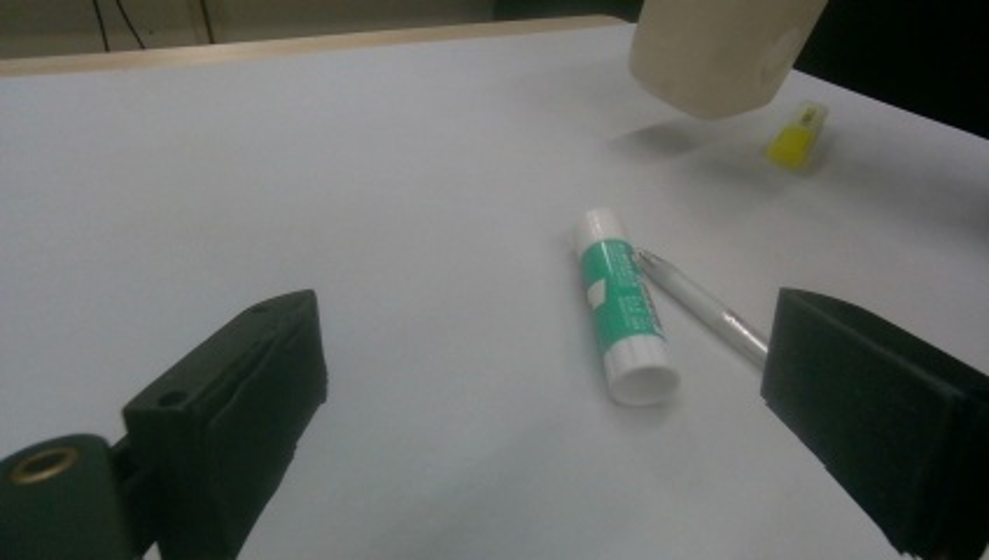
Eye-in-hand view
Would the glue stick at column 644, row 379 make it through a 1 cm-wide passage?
no

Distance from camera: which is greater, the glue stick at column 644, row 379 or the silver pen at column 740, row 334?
silver pen

